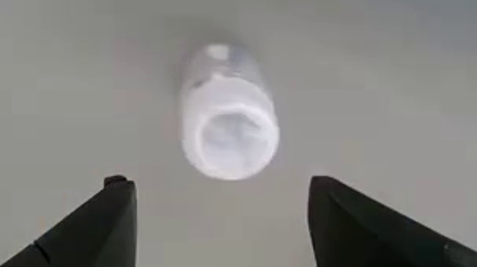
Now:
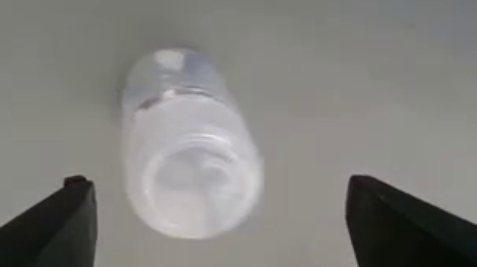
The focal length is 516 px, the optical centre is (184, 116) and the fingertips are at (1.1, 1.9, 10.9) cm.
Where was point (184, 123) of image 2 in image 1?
[226, 97]
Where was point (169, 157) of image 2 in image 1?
[214, 120]
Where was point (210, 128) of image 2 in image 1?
[245, 101]
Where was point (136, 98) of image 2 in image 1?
[190, 79]
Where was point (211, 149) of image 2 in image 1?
[246, 115]
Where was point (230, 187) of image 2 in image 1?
[260, 142]
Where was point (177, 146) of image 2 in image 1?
[219, 113]
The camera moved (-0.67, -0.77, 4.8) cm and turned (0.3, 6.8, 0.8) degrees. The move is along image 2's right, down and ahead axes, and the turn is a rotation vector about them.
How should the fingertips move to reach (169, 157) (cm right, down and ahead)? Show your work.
Same point in image 1: (214, 120)
Lens distortion: small
Without the rotation = (214, 120) rotated by (-0.3, -6.8, -0.8) degrees = (153, 123)
Parallax in y = 123 - 157 = -34 px
Pixels from centre = 123 - 116 = 7 px
Depth = (focal length * move down - pixels from centre * move ahead) / parallax = (516 * (-0.77) - 7 * 4.8) / (-34) = (-397.32 - 33.6) / (-34) = -430.92 / (-34) = 12.7 cm
Right of the camera = (x - centre x) * depth / focal length = (169 - 184) * 12.7 / 516 = -0.4 cm
Down from the camera = (y - centre y) * depth / focal length = (157 - 116) * 12.7 / 516 = 1.0 cm
From the fingertips = (right, down, depth) - fingertips = (-0.4, 1.0, 12.7) - (1.1, 1.9, 10.9) = (-1.5, -0.9, 1.8) cm
Is that point where the fingertips would close? no
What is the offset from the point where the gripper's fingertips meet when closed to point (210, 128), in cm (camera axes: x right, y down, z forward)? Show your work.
Same point in image 1: (245, 101)
Lens distortion: small
Without the rotation = (245, 101) rotated by (-0.3, -6.8, -0.8) degrees = (183, 103)
Parallax in x = 183 - 210 = -27 px
Pixels from centre = 183 - 184 = -1 px
Depth = (focal length * move right - pixels from centre * move ahead) / parallax = (516 * (-0.67) - (-1) * 4.8) / (-27) = (-345.72 - (-4.8)) / (-27) = -340.92 / (-27) = 12.6 cm
Right of the camera = (x - centre x) * depth / focal length = (210 - 184) * 12.6 / 516 = 0.6 cm
Down from the camera = (y - centre y) * depth / focal length = (128 - 116) * 12.6 / 516 = 0.3 cm
From the fingertips = (right, down, depth) - fingertips = (0.6, 0.3, 12.6) - (1.1, 1.9, 10.9) = (-0.5, -1.6, 1.7) cm
Is that point where the fingertips would close? no
